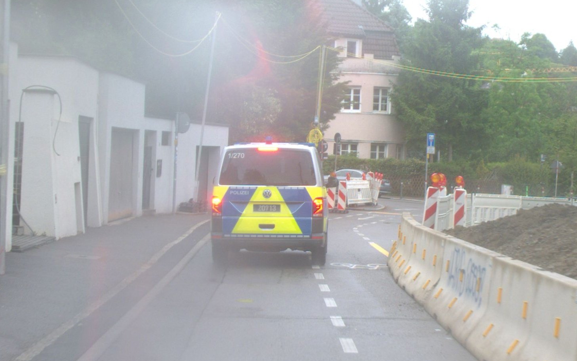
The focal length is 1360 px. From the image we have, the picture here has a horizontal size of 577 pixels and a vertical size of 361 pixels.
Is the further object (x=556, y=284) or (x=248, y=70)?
(x=248, y=70)

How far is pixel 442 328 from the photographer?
13204mm

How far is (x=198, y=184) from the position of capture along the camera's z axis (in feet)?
136

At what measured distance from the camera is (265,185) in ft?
68.4

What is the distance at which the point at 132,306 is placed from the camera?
1450 cm

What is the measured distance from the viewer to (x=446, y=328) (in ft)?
43.8

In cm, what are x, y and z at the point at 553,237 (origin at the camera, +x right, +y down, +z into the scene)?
(276, 59, 1418)

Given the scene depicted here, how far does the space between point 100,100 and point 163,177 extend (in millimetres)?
8749

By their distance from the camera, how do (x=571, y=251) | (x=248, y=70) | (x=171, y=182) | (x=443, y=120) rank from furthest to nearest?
1. (x=443, y=120)
2. (x=248, y=70)
3. (x=171, y=182)
4. (x=571, y=251)

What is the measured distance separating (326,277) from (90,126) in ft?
32.7

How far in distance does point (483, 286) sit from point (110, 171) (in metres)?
18.7

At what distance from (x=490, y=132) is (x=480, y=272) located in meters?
63.7

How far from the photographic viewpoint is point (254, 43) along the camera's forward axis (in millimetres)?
50335

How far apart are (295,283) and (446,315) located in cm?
393

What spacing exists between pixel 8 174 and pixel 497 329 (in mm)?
8147

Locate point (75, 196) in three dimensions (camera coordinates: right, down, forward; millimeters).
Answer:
(-3887, 288, 24825)

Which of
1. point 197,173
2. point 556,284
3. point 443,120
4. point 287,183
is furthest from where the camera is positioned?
point 443,120

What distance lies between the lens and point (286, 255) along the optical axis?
68.1ft

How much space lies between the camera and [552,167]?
245 ft

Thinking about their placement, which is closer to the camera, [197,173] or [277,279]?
[277,279]

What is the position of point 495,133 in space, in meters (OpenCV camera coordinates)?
(11.54, -2.61, 75.79)

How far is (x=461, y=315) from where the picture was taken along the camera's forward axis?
13259mm

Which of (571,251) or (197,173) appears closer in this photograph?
(571,251)
